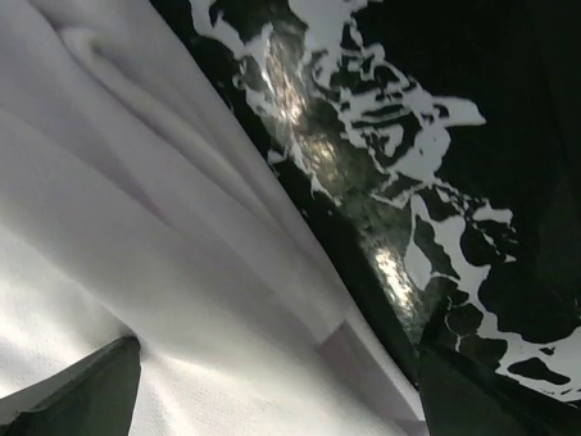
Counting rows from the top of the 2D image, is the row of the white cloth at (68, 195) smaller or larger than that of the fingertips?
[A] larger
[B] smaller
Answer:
[B] smaller
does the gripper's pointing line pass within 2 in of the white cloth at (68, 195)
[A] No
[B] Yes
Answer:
[A] No
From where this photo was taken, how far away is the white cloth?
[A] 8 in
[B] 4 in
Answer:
[B] 4 in
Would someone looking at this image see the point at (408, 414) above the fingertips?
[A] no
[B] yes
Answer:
[A] no
